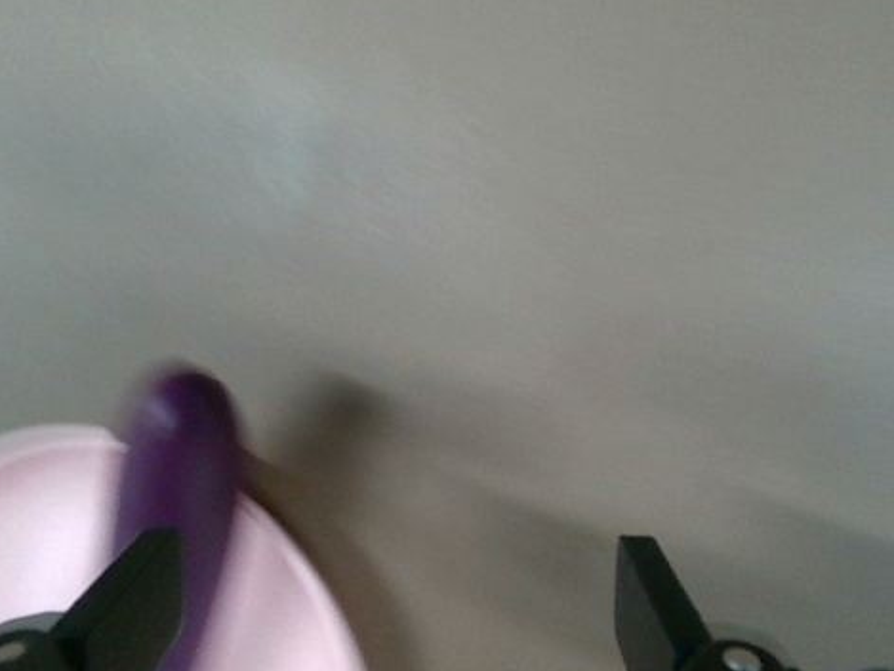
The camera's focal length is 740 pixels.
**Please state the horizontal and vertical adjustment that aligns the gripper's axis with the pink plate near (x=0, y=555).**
left: 15.9 cm, then down: 4.5 cm

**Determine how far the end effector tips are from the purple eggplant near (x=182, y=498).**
5.6 cm

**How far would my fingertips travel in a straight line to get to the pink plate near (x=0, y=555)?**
19.8 cm

